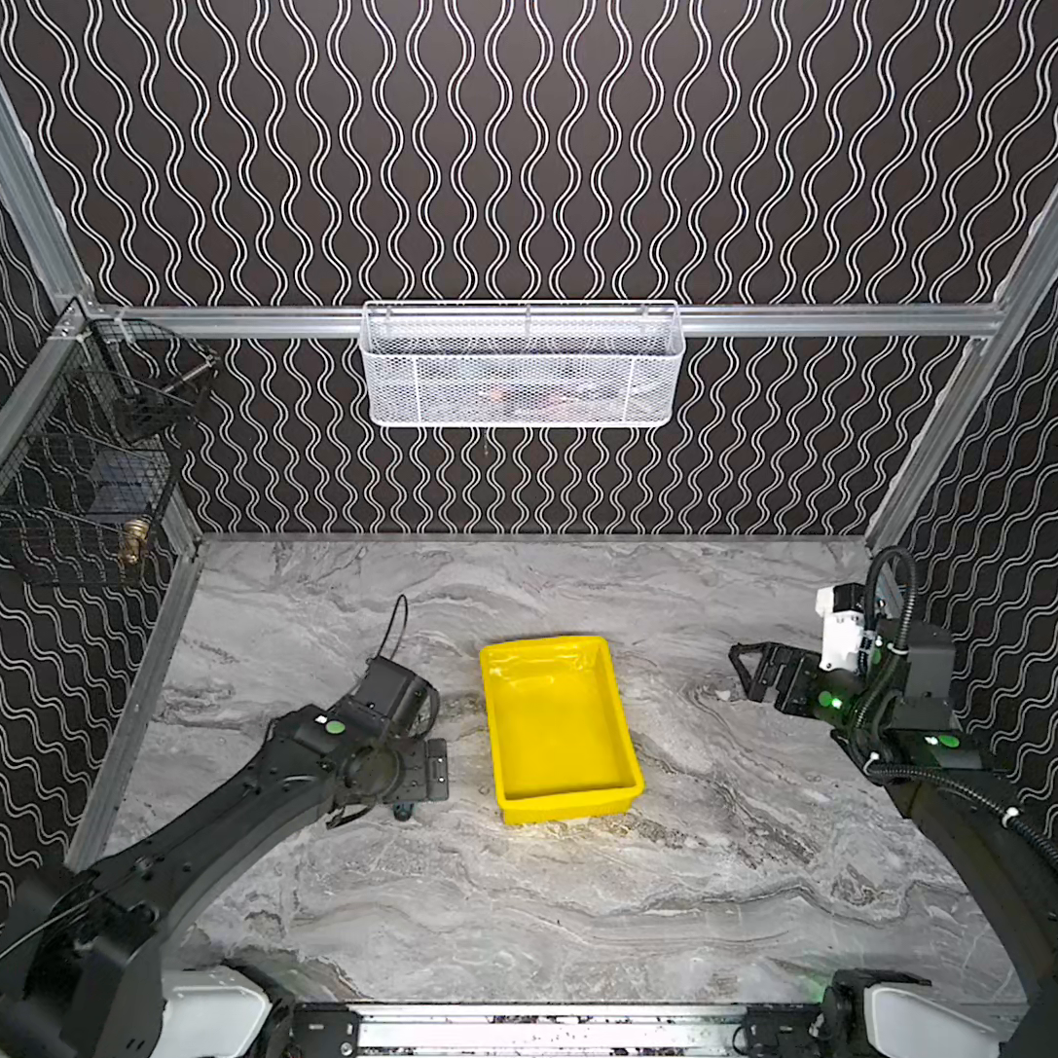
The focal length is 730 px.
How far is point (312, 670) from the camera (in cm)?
106.6
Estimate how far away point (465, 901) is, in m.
0.857
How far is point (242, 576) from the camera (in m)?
1.183
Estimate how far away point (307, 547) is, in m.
1.212
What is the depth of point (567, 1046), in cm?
77.2
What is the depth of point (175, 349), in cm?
100.9
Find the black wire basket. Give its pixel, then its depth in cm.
(87, 479), 93.5 cm
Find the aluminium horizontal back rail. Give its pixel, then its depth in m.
(100, 321), 0.928 m
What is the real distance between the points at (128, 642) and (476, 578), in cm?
53.8
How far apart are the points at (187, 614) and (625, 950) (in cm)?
79.8
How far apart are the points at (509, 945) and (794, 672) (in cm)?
44.0
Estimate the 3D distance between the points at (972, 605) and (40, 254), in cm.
129.5
